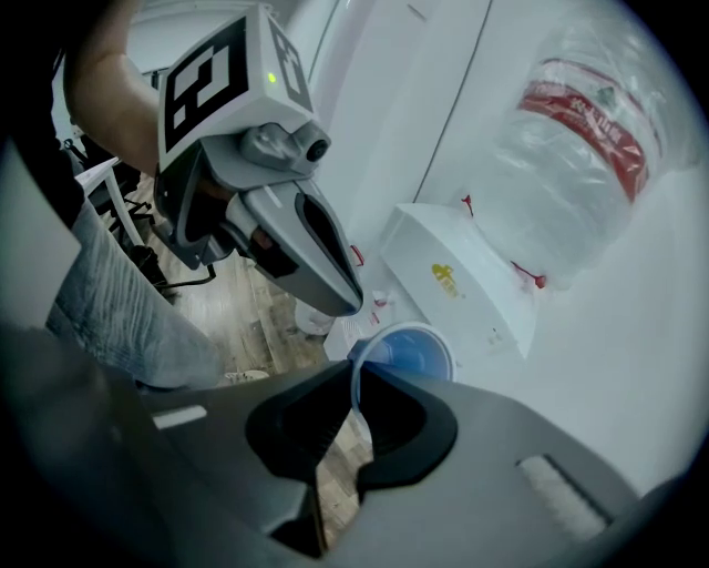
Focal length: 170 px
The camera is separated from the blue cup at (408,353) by 13.0cm.
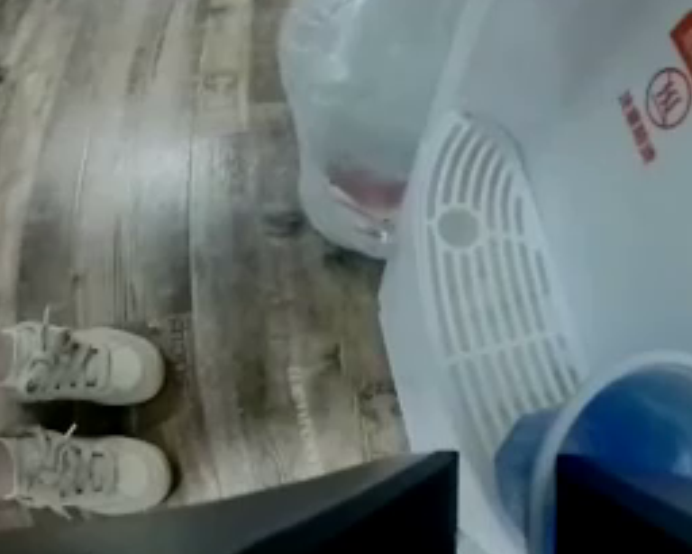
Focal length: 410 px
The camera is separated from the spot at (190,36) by 79.0cm.
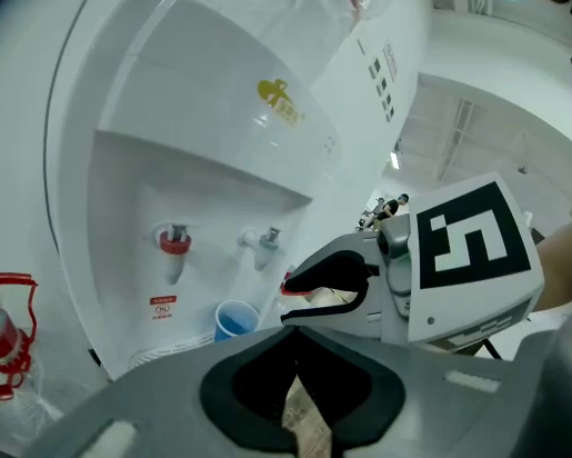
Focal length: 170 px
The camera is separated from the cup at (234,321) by 28.3cm.
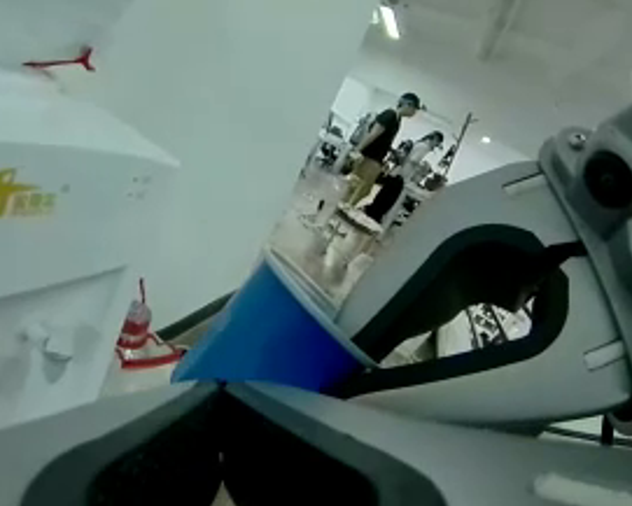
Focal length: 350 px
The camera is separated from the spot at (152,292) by 90.9cm.
